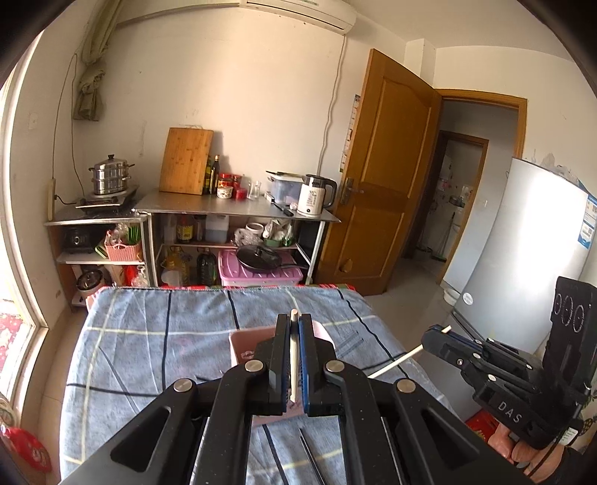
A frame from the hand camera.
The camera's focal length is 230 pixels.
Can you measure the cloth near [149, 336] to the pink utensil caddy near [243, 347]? approximately 0.25 metres
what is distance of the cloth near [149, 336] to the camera approximately 0.40 metres
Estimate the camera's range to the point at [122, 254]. approximately 1.00 metres
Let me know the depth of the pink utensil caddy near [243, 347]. approximately 0.31 metres
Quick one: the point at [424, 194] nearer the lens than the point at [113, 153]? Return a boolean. false
